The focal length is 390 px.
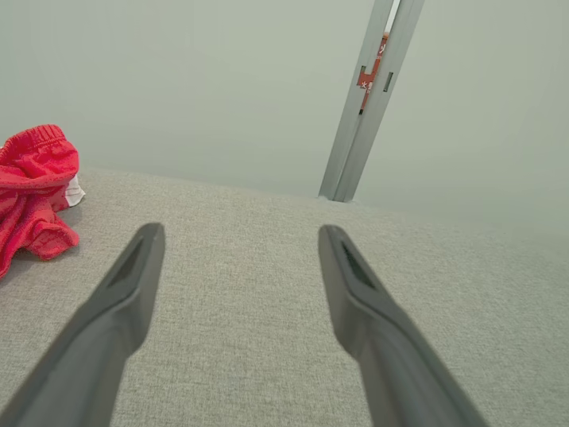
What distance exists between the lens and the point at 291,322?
27.9 centimetres

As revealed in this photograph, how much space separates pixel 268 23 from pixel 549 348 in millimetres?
591

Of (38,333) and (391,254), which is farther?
(391,254)

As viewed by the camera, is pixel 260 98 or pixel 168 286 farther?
pixel 260 98

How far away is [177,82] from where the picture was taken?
26.93 inches

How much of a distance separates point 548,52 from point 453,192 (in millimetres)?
291

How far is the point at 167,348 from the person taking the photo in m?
0.234

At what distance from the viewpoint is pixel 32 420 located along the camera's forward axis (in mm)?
53

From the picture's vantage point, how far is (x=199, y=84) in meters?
0.692

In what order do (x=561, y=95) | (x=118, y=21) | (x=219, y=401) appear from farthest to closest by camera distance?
1. (x=561, y=95)
2. (x=118, y=21)
3. (x=219, y=401)

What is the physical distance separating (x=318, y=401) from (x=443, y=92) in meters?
0.672

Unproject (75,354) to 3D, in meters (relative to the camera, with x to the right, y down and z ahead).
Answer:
(-0.037, 0.025, 0.063)

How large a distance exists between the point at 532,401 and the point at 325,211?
10.17 inches

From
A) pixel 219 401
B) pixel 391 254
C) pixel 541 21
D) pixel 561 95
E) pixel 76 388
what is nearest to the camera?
pixel 76 388

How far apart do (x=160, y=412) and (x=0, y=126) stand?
0.737 meters

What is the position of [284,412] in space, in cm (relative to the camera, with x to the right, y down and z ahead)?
(0.0, 11.3, 22.0)

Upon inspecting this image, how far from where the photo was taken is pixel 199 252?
326 millimetres

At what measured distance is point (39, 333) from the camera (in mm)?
219

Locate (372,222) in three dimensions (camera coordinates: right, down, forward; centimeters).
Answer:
(9.9, 1.0, 46.3)

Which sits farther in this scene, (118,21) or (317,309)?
(118,21)

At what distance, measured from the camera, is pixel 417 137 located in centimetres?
78.8

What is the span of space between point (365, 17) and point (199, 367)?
64.2 cm

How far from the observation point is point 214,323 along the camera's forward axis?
0.858 feet
